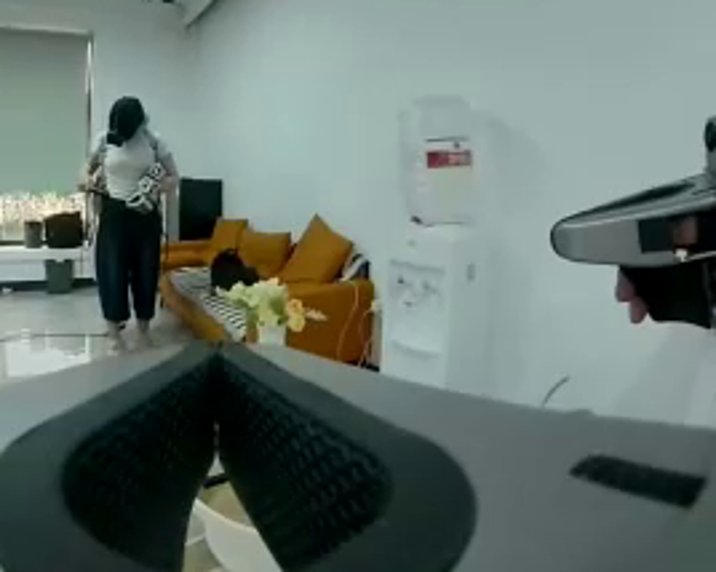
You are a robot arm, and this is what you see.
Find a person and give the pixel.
(126, 215)
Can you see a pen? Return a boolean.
false
